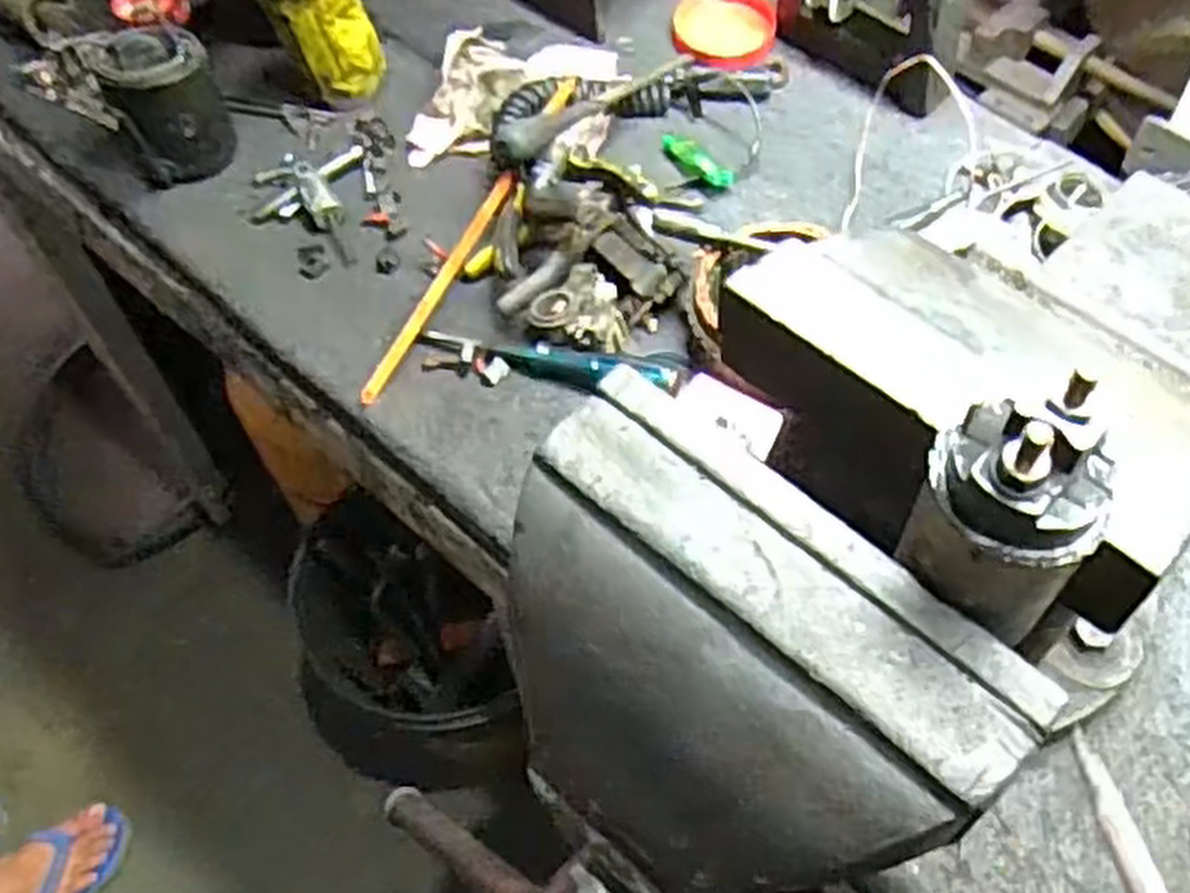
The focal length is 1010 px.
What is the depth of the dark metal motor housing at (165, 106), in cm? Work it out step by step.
Edges: (135, 28), (195, 182)
Real size ~ 12.6 cm
Size in the image = sqrt((195 - 135)**2 + (182 - 28)**2) = 165 px
Depth = focal length * real size / size in the image = 1010 * 12.6 / 165 = 77.1 cm
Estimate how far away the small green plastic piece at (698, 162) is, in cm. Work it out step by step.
Edges: (661, 135), (727, 190)
Real size ~ 6.7 cm
Size in the image = sqrt((727 - 661)**2 + (190 - 135)**2) = 86 px
Depth = focal length * real size / size in the image = 1010 * 6.7 / 86 = 78.7 cm
